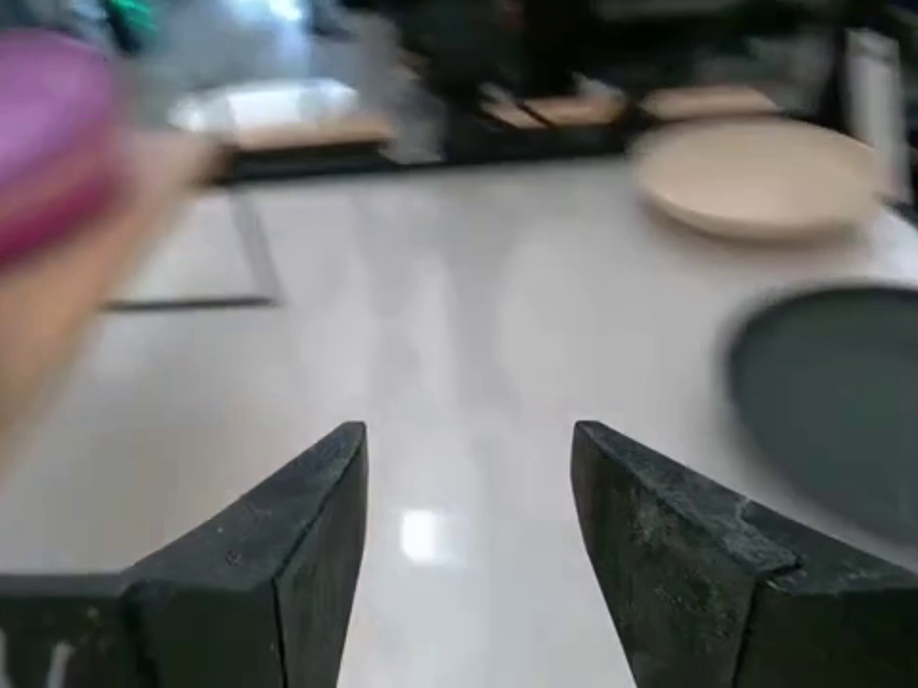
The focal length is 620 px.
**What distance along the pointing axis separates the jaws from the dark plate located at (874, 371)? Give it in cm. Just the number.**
25.8

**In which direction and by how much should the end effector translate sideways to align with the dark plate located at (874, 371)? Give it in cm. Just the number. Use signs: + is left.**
-27.5

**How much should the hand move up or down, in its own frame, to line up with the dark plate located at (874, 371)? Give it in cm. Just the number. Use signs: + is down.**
8.8

